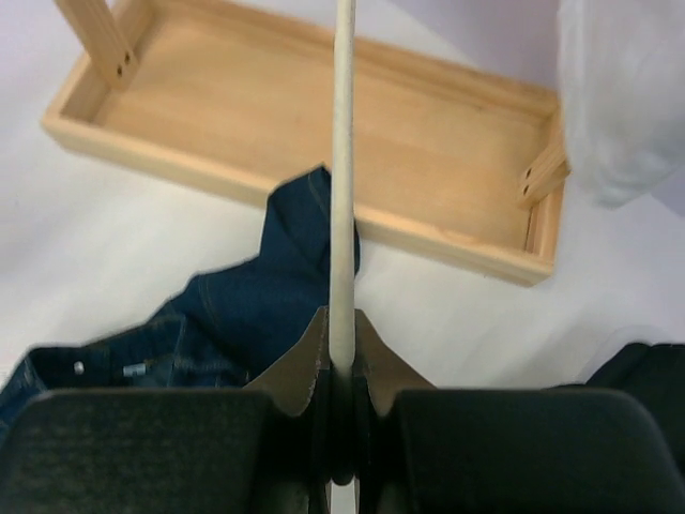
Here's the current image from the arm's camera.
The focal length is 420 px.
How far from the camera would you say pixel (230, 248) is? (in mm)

about 468 mm

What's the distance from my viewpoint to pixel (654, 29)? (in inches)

about 8.1 in

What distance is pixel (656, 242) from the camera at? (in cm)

about 50.8 cm

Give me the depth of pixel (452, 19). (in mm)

about 558 mm

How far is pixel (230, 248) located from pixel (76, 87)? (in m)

about 0.250 m

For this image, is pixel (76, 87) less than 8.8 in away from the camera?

no

